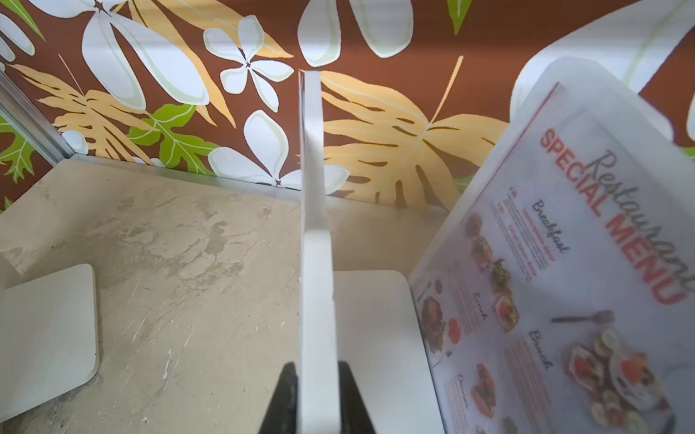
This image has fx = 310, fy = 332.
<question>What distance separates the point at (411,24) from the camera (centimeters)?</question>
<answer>24.5 cm, roughly.</answer>
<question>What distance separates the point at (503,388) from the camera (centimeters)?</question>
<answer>18.1 cm, roughly.</answer>
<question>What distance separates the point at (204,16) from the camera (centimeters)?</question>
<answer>28.0 cm, roughly.</answer>
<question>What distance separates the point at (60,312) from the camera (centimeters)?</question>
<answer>31.5 cm, roughly.</answer>
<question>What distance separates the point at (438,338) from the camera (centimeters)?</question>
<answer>25.1 cm, roughly.</answer>
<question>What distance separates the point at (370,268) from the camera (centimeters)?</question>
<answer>33.5 cm, roughly.</answer>
